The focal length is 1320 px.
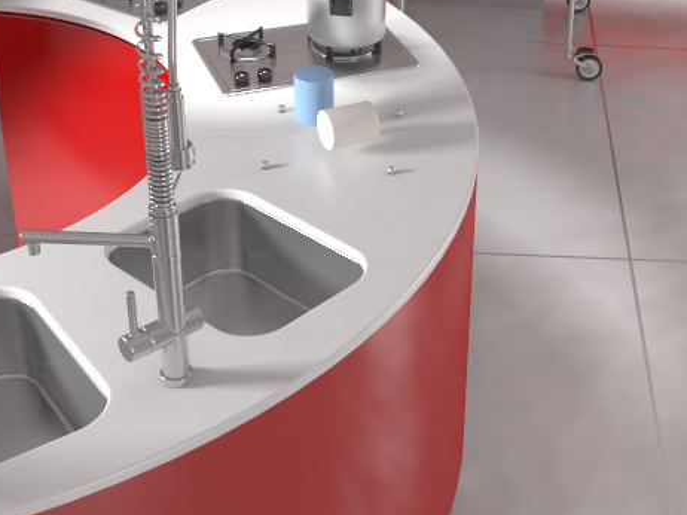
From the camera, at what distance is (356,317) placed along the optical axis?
86.6 inches

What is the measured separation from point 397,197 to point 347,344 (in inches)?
17.8

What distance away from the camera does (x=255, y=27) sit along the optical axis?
3.15 meters

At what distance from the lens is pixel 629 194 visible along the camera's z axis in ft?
13.7

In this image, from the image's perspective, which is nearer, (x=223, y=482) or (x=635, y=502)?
(x=223, y=482)

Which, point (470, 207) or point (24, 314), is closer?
point (24, 314)

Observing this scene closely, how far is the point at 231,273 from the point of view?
2630 mm

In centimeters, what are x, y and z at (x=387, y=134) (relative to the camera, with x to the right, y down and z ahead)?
(9, -25, 271)

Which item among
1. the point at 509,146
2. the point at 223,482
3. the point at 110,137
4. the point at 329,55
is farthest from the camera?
the point at 509,146

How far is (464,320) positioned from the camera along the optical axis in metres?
2.71

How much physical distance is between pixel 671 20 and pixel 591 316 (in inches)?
83.6

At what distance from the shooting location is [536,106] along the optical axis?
4.68 meters

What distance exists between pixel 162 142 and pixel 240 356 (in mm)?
431

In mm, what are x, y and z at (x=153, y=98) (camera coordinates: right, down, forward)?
(-254, -214, 1807)

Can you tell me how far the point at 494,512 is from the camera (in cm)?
305

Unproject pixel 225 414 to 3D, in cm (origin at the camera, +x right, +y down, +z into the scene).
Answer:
(-17, 23, 201)

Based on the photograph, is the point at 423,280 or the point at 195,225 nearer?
the point at 423,280

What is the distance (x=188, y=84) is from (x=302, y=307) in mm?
652

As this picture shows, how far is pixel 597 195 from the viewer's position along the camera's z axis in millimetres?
4172

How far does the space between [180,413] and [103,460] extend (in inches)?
5.4

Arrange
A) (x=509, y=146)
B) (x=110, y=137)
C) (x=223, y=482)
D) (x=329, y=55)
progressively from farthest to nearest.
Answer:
(x=509, y=146), (x=110, y=137), (x=329, y=55), (x=223, y=482)

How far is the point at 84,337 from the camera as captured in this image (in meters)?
2.17

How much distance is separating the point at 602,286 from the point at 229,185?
5.13 feet
